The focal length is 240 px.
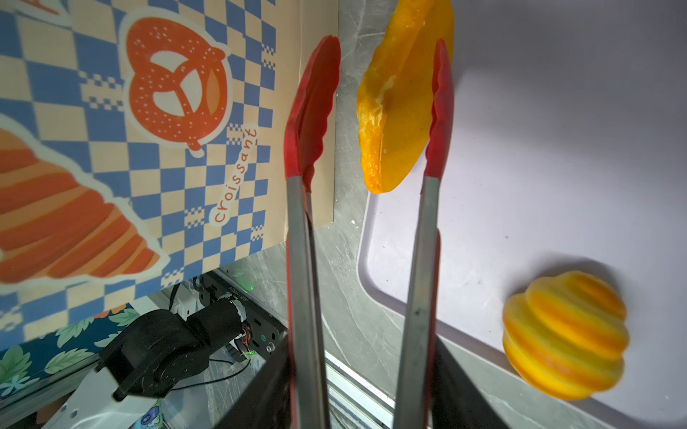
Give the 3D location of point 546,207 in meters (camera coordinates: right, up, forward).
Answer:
(0.141, 0.000, 0.182)

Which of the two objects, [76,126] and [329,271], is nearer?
[76,126]

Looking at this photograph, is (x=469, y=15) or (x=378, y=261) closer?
(x=469, y=15)

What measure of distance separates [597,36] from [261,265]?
41.0 cm

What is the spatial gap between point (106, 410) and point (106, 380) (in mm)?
29

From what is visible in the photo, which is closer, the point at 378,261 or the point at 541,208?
the point at 541,208

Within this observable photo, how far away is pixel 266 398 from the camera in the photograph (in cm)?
6.1

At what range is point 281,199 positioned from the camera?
0.205m

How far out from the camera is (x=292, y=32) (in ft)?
0.559

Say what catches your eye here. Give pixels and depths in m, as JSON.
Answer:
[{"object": "flat orange bread", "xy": [397, 111], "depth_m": 0.163}, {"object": "striped croissant", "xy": [564, 334], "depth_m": 0.156}]

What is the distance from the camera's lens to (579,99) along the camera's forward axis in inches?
6.40

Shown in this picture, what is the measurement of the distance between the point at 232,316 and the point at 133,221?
309mm

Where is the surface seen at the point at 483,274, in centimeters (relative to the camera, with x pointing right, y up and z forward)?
(10.9, -5.5, 21.1)

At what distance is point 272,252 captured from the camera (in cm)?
34.6

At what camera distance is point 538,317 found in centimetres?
16.7

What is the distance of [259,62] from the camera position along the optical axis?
15.2cm

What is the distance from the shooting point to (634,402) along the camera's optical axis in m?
0.177

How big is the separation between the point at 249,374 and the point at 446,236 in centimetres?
41.8
